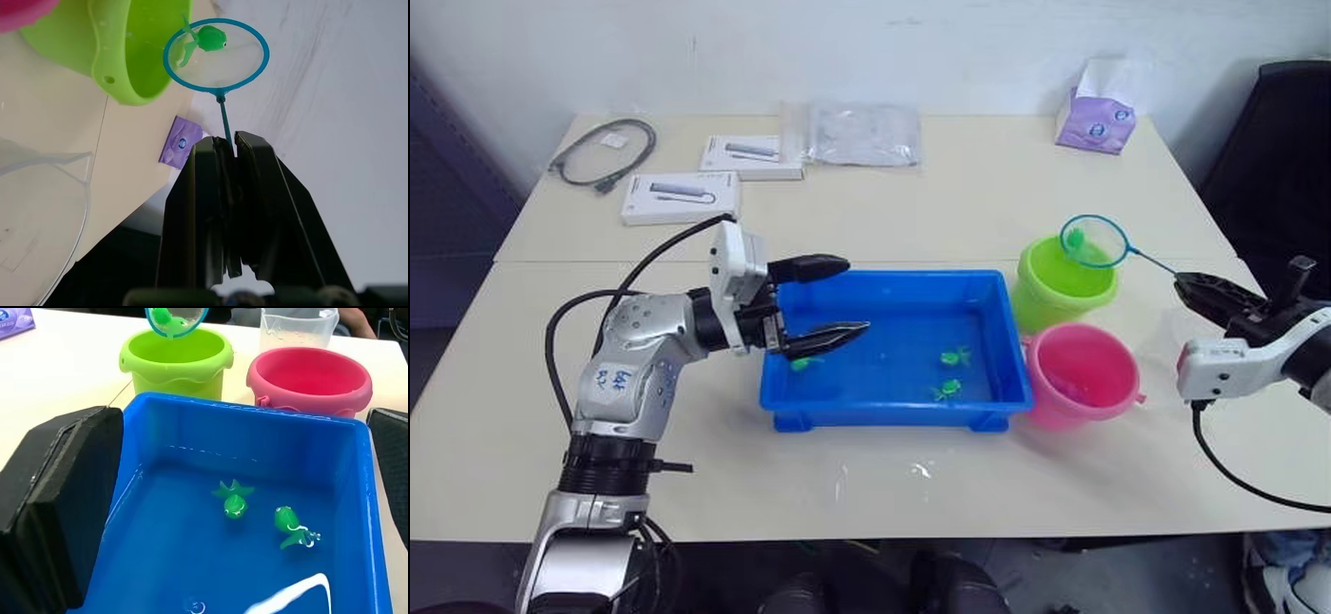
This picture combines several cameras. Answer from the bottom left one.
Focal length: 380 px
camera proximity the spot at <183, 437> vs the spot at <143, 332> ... the spot at <183, 437>
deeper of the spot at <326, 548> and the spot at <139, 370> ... the spot at <139, 370>
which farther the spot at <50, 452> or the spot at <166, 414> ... the spot at <166, 414>
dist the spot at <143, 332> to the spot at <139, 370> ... 2.6 in
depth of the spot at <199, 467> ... 13.4 in
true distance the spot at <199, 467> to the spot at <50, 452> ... 10.8 in
